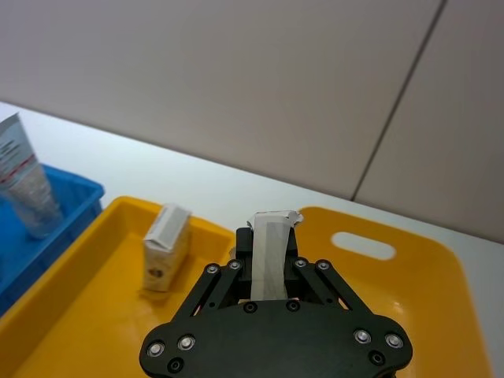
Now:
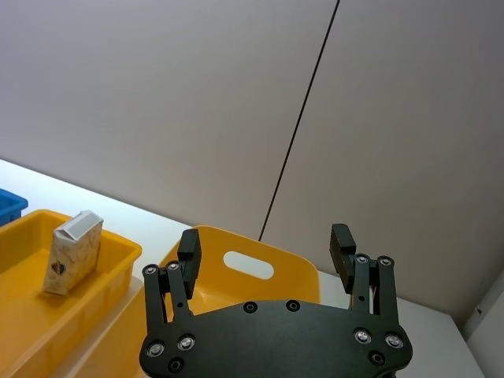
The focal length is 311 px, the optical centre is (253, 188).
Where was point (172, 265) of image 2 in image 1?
on the gripper
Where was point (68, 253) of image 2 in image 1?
[163, 261]
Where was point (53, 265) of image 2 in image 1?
[150, 271]
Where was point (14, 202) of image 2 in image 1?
[91, 191]
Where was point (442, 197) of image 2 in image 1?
out of view
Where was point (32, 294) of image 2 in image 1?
[134, 294]
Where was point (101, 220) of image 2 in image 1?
[188, 213]
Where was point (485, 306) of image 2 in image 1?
out of view
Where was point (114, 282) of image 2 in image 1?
hidden
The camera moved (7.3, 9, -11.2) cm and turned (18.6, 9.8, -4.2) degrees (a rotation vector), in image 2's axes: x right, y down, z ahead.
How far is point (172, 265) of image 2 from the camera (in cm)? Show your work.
Match in image 1: it moves with the camera, so can't triangulate
Depth ≈ 15.4 cm
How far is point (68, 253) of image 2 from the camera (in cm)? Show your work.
Match in image 1: (163, 261)
Lens distortion: small
Without the rotation = (163, 261) rotated by (-18.6, -9.8, 4.2) degrees = (72, 381)
Disparity in y = 381 − 253 = 128 px
Pixels from centre = 381 − 188 = 193 px
Depth = (focal length × move down − pixels from centre × move ahead) ÷ disparity = (311 × 9 − 193 × (-11.2)) ÷ 128 = (2799 − (-2161.6)) ÷ 128 = 4960.6 ÷ 128 = 38.8 cm
